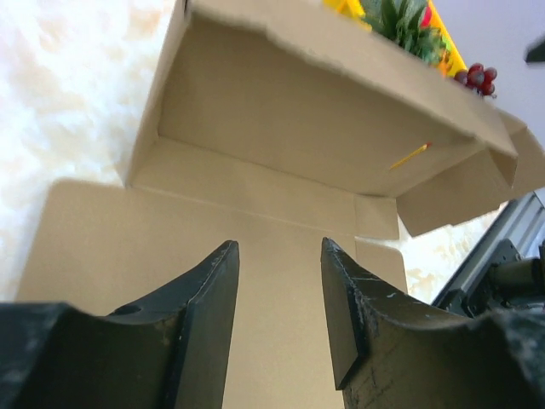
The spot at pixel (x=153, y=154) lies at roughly 308 millimetres from the camera.
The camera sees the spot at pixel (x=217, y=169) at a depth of 336 millimetres.
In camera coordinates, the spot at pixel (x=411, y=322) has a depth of 60 millimetres.
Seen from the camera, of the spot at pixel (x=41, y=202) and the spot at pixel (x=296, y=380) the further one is the spot at pixel (x=296, y=380).
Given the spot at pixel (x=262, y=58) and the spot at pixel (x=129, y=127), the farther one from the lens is the spot at pixel (x=129, y=127).
